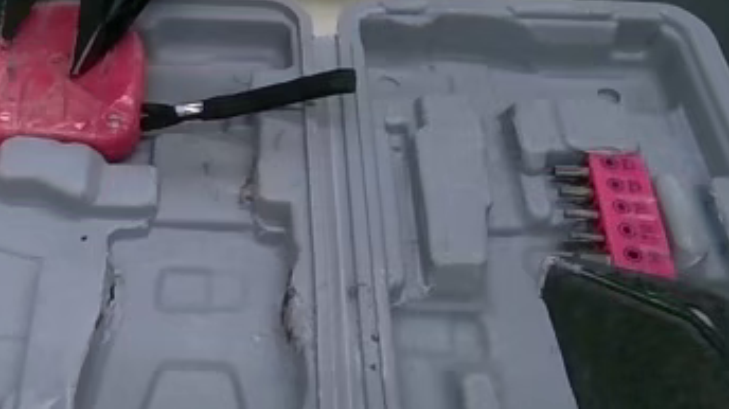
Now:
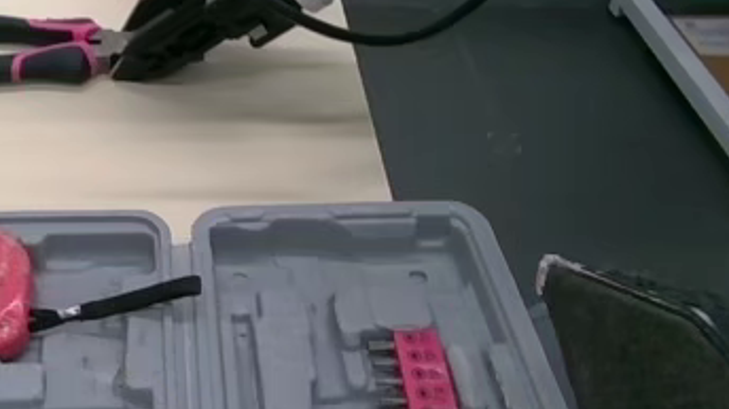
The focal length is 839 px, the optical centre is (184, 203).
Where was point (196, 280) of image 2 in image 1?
[349, 75]
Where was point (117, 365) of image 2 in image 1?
[245, 174]
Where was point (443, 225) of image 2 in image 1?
[650, 33]
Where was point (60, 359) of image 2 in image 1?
[176, 163]
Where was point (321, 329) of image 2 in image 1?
[493, 148]
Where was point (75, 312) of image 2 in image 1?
[195, 109]
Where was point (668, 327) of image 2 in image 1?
on the gripper
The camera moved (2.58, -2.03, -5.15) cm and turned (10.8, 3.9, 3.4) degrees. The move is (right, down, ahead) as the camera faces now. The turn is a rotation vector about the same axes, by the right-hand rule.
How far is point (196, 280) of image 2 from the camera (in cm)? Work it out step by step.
In image 1: (349, 75)
Lens distortion: small
Without the rotation = (349, 75) rotated by (-10.8, -3.9, -3.4) degrees = (286, 227)
Parallax in x = 286 - 196 = 90 px
Pixels from centre = 286 - 184 = 102 px
Depth = (focal length * move right - pixels from centre * move ahead) / parallax = (839 * 2.58 - 102 * (-5.15)) / 90 = (2164.62 - (-525.3)) / 90 = 2689.92 / 90 = 29.9 cm
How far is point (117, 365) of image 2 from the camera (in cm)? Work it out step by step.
In image 1: (245, 174)
Lens distortion: small
Without the rotation = (245, 174) rotated by (-10.8, -3.9, -3.4) degrees = (191, 331)
Parallax in x = 191 - 117 = 74 px
Pixels from centre = 191 - 184 = 7 px
Depth = (focal length * move right - pixels from centre * move ahead) / parallax = (839 * 2.58 - 7 * (-5.15)) / 74 = (2164.62 - (-36.05)) / 74 = 2200.67 / 74 = 29.7 cm
